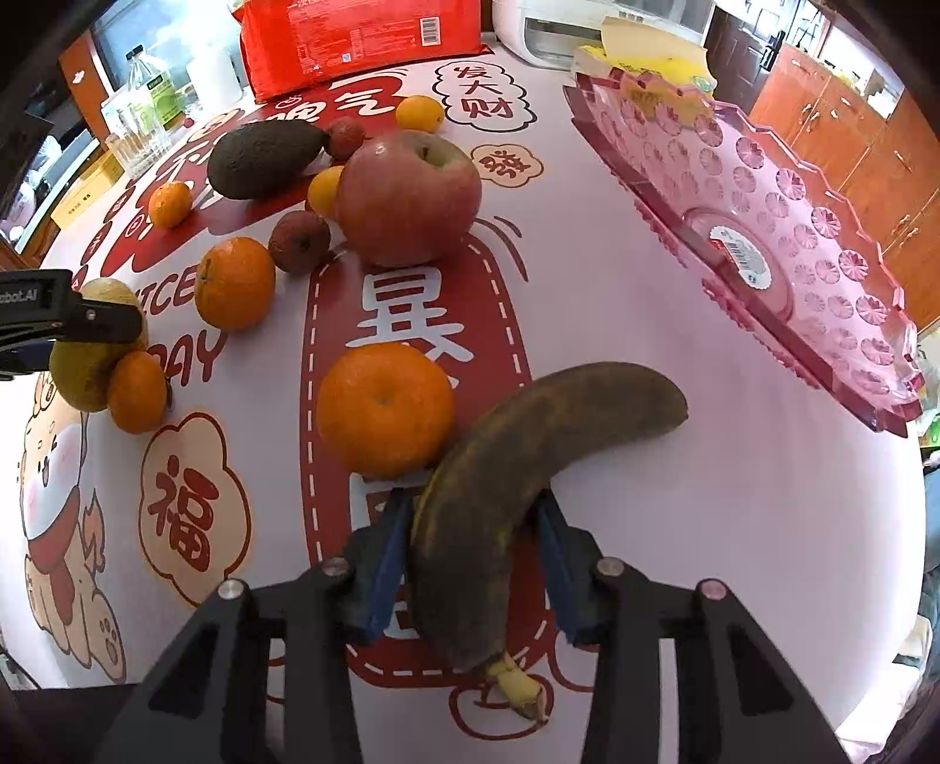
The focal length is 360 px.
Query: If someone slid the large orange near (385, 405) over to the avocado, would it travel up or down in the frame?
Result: Up.
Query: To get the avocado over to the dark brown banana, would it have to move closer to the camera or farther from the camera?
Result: Closer.
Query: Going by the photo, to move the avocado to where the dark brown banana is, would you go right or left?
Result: Right.
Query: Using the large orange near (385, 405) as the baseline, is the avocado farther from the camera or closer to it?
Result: Farther.
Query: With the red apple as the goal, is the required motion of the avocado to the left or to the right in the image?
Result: Right.
